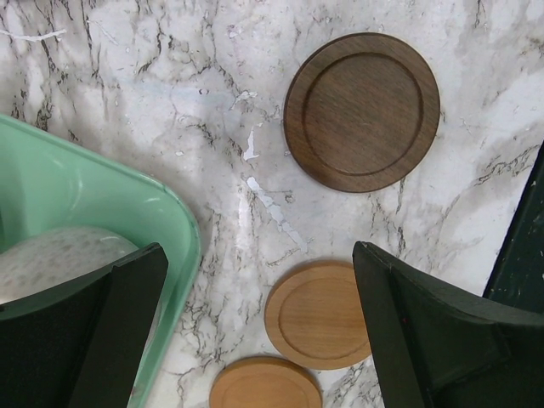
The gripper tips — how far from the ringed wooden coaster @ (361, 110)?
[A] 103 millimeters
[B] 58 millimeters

A

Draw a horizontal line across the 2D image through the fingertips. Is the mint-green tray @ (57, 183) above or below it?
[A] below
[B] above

B

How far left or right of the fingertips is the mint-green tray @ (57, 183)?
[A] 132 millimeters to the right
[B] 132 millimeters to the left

B

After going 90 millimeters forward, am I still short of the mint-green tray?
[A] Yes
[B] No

B

